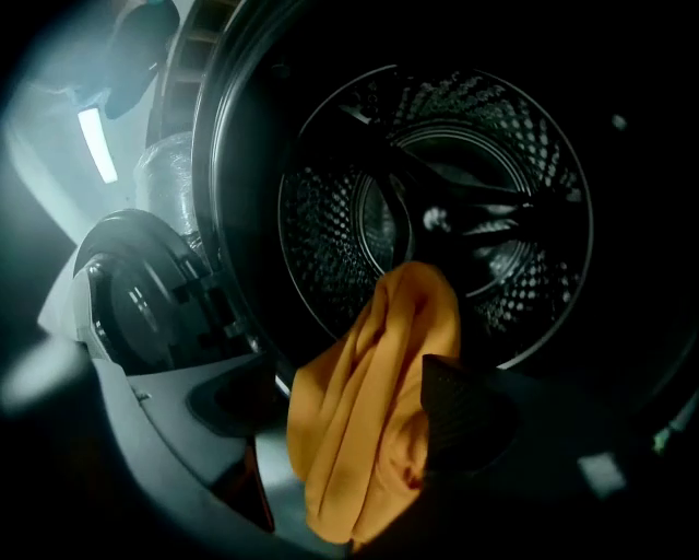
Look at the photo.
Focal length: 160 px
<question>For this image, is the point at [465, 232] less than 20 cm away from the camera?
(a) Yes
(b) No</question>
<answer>b</answer>
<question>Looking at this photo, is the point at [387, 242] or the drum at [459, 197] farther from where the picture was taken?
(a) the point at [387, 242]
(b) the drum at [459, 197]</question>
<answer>a</answer>
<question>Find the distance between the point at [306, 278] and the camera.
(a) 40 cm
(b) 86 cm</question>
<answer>a</answer>
